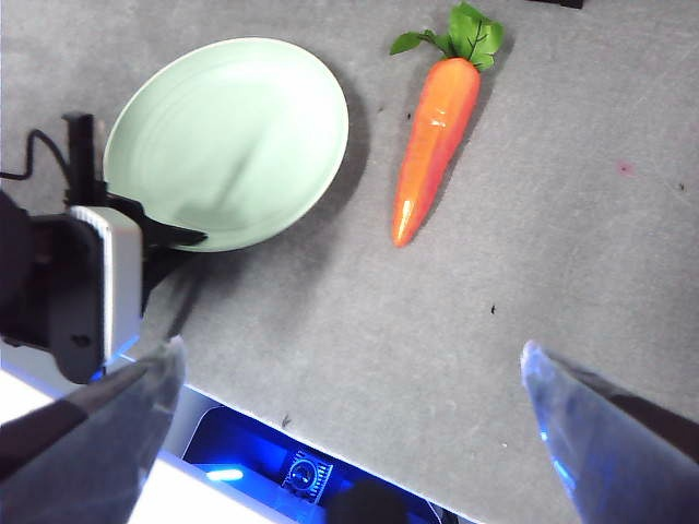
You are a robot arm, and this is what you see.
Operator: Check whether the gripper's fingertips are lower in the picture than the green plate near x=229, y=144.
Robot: yes
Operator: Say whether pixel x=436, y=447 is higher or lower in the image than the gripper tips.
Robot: lower
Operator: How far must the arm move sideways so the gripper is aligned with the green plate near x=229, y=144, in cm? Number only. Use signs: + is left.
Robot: +10.7
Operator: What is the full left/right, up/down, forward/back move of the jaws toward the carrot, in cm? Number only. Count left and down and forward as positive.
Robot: [-8.4, -9.1, +28.1]
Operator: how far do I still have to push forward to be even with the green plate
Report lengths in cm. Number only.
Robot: 30.9
